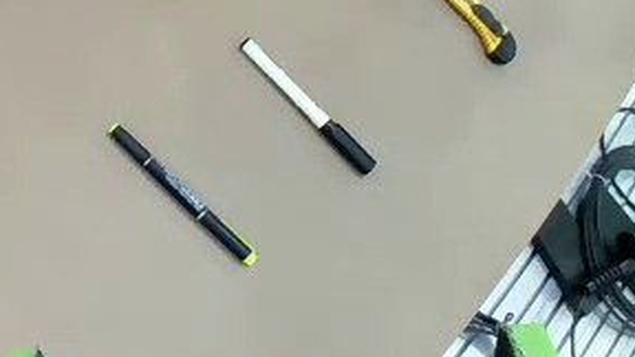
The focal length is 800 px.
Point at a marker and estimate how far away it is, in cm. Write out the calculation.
Location: (325, 124)
Endpoints: (243, 42), (369, 169)
Size in the image = √((369 − 243)² + (169 − 42)²) = 179 px
Real size ≈ 13.5 cm
Distance from the camera = focal length × real size / size in the image = 800 × 13.5 / 179 = 60.3 cm
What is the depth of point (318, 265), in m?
0.56
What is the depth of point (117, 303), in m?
0.50
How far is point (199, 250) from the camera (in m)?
0.54
